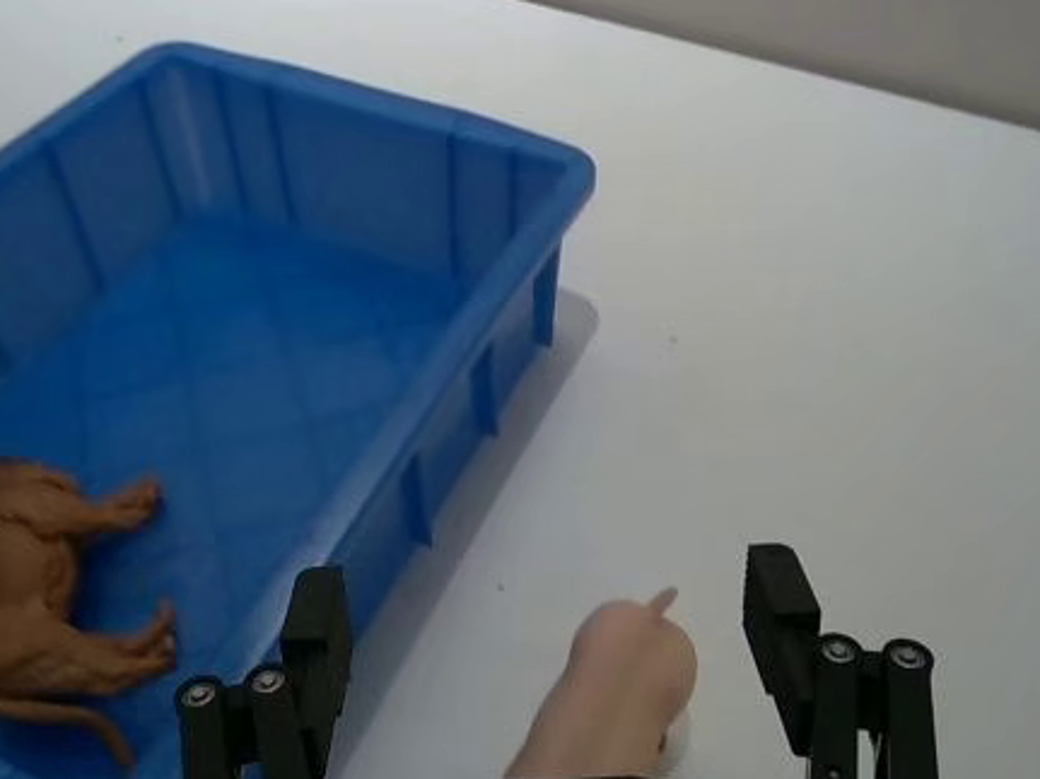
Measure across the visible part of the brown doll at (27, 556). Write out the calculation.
Physical size ~ 6.6 cm
Opposite edges: (2, 716), (42, 466)
Apparent size = sqrt((42 - 2)**2 + (716 - 466)**2) = 253 px
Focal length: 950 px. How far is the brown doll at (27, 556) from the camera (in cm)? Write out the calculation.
Depth = focal length * physical size / apparent size = 950 * 6.6 / 253 = 24.8 cm
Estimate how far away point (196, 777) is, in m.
0.132
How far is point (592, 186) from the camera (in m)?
0.308
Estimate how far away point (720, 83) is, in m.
0.489
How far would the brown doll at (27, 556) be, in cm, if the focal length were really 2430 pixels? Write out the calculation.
Depth = focal length * physical size / apparent size = 2430 * 6.6 / 253 = 63.4 cm
